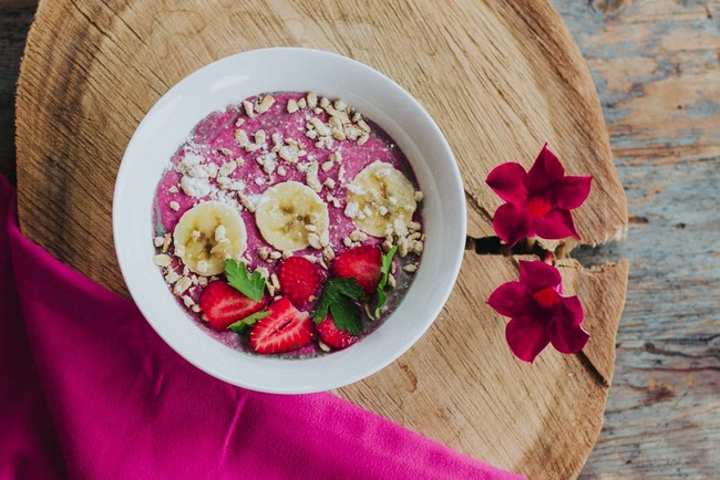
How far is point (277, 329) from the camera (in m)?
0.425
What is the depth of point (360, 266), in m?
0.429
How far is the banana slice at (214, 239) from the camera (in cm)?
42.8
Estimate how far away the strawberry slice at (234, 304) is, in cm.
42.6
